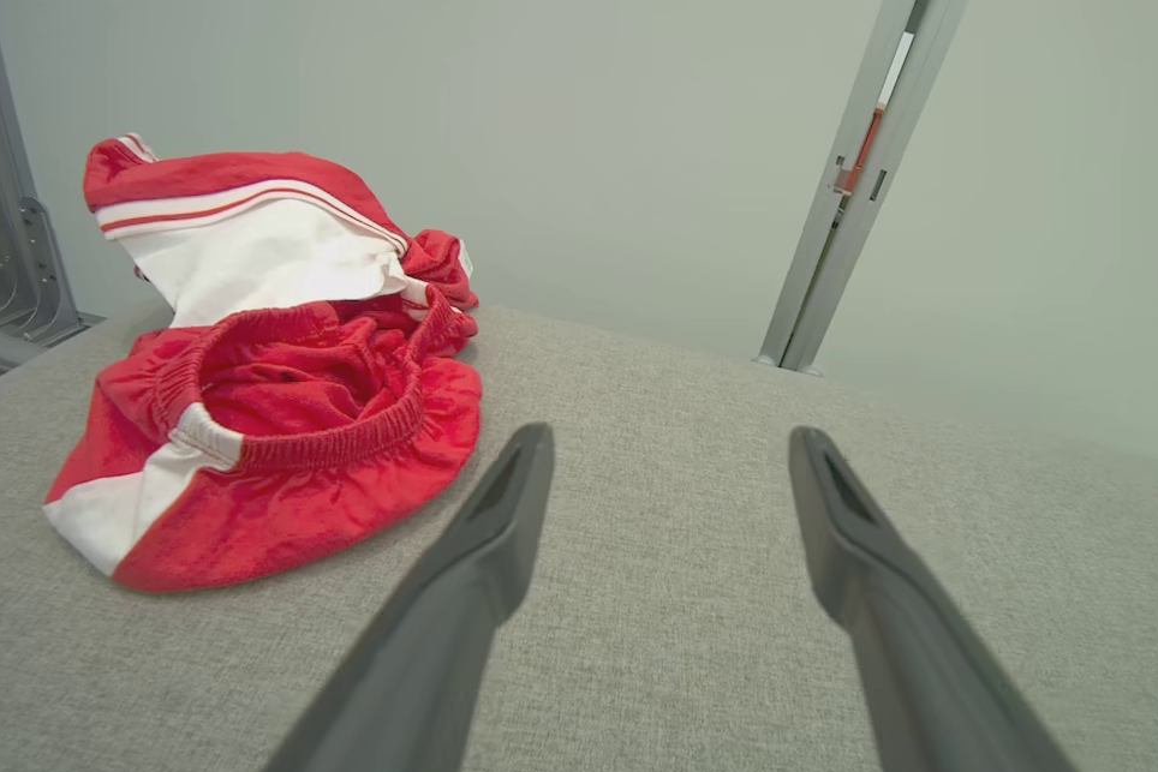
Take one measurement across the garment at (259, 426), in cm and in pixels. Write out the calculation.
Real size ≈ 10.5 cm
Edge pixels: (233, 315), (292, 566)
Size in the image = √((292 − 233)² + (566 − 315)²) = 258 px
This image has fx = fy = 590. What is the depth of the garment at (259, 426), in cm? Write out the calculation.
Depth = focal length × real size / size in the image = 590 × 10.5 / 258 = 24.0 cm
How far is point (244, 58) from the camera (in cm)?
63.4
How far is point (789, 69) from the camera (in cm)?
61.8
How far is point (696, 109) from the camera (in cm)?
64.3
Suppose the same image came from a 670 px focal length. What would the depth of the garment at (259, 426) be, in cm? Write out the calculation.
Depth = focal length × real size / size in the image = 670 × 10.5 / 258 = 27.3 cm
